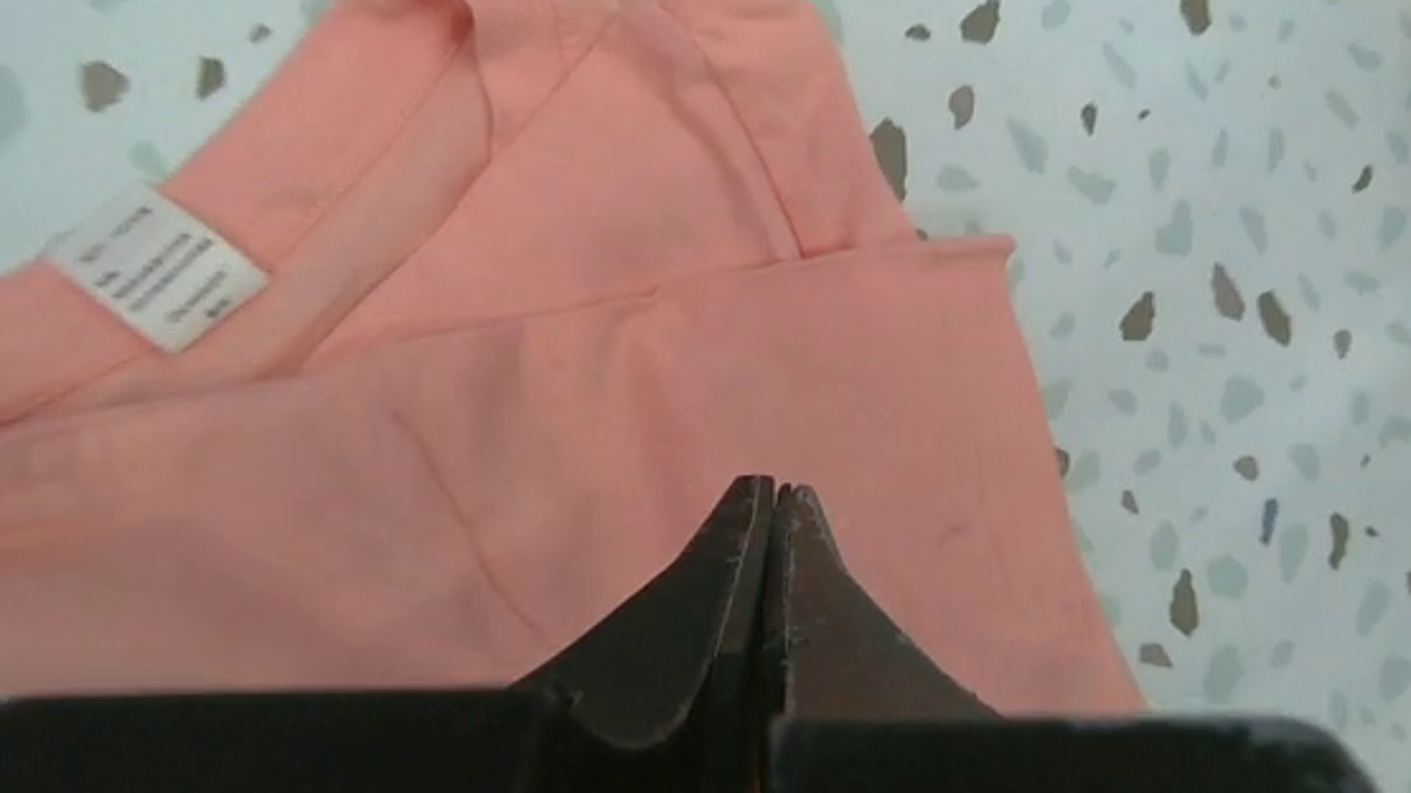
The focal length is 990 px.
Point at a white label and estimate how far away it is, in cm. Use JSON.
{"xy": [143, 257], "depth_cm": 21.3}
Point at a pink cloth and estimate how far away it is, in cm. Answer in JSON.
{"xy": [596, 263], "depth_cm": 25.3}
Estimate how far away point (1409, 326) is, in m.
0.38
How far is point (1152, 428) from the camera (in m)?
0.32
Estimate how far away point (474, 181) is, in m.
0.24
